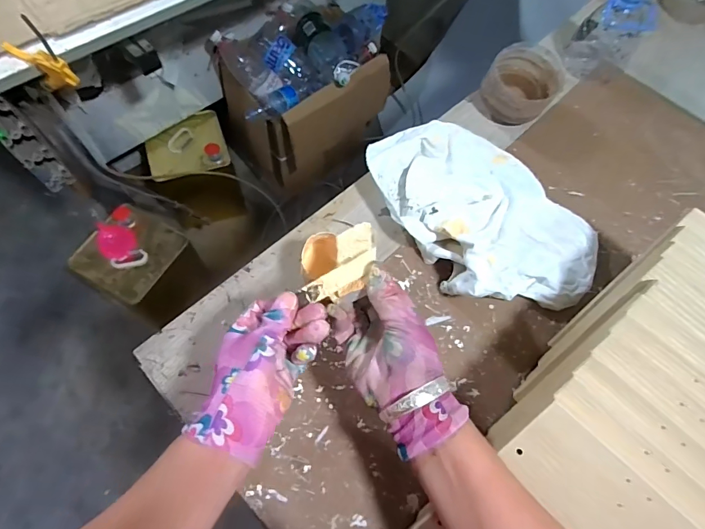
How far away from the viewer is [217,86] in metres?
1.32

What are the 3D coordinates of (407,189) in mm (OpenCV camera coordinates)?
(72, -97, 532)

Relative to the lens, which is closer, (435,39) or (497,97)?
(497,97)

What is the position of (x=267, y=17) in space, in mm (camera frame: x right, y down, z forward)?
(-260, -754, 1251)

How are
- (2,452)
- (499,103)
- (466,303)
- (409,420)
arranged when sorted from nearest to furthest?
(409,420) → (466,303) → (499,103) → (2,452)

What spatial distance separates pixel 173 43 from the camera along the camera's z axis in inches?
43.89

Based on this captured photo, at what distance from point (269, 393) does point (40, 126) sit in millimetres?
1112

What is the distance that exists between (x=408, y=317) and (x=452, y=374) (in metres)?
0.16

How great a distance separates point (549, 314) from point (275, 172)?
1158mm

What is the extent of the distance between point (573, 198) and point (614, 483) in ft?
1.25

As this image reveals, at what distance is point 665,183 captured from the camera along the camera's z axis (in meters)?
0.59

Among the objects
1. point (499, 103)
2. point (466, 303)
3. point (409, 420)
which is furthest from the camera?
point (499, 103)

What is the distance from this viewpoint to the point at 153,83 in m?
1.16

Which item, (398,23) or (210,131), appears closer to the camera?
(210,131)

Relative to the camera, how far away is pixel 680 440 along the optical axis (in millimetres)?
319

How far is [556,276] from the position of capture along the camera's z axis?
486 mm

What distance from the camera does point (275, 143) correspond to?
1298mm

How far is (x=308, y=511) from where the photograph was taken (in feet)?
1.27

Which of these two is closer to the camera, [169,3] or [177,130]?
[169,3]

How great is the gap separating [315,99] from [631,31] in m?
0.78

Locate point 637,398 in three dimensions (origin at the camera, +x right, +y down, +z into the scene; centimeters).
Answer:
(23.0, 10.8, 33.0)

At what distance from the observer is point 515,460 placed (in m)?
0.33

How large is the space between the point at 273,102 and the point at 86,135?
528 mm
